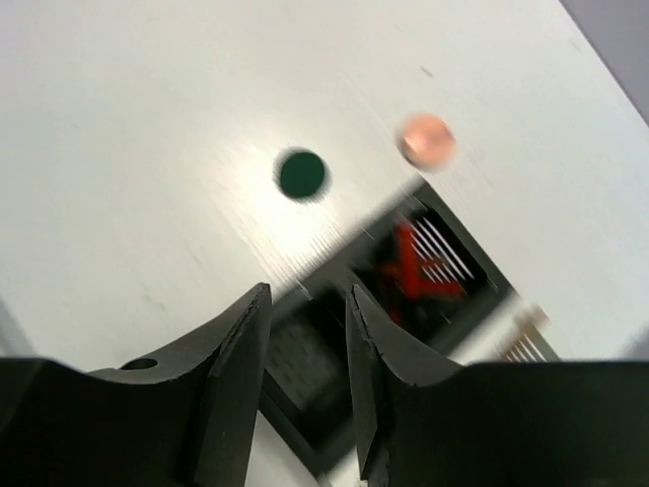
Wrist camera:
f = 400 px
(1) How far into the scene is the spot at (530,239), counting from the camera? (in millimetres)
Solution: 441 millimetres
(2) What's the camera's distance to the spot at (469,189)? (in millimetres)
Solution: 437 millimetres
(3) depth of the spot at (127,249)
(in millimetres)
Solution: 367 millimetres
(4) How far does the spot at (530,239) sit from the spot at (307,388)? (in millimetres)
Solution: 293 millimetres
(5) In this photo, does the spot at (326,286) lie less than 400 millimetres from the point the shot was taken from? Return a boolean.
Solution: true
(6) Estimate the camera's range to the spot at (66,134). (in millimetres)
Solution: 372 millimetres
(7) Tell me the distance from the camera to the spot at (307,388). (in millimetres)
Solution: 353 millimetres
